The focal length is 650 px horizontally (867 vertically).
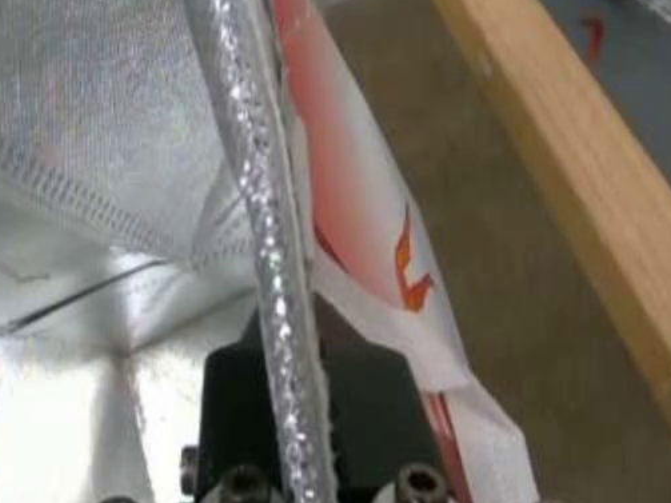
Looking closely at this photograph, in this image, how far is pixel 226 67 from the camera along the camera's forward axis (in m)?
0.100

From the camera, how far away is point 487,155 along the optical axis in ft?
4.371

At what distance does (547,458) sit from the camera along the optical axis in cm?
101.3

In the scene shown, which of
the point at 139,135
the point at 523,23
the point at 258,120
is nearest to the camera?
the point at 258,120

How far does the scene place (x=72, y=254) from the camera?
214 millimetres

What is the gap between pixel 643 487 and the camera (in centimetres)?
99.2

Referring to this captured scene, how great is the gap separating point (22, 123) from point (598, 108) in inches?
10.04

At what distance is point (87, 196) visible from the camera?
0.625 feet

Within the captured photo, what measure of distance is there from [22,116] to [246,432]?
0.099 meters

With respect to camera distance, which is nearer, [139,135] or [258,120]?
[258,120]

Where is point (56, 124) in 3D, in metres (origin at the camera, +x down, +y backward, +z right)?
(-0.026, -0.169, -0.077)

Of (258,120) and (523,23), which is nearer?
(258,120)

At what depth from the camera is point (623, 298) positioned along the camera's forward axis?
269 millimetres

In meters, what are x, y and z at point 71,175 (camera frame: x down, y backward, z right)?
(-0.017, -0.182, -0.078)

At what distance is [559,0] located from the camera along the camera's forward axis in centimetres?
36.4

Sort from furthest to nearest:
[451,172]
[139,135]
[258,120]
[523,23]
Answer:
[451,172]
[523,23]
[139,135]
[258,120]

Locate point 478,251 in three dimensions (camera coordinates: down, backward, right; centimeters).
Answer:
(0.3, -121.2, 24.8)

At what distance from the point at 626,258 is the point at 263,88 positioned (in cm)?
21.4

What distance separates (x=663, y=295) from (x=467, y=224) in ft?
3.240

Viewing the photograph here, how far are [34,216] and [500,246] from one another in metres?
1.101

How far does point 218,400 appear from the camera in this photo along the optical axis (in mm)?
114

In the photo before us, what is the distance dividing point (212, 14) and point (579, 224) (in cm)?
22.5
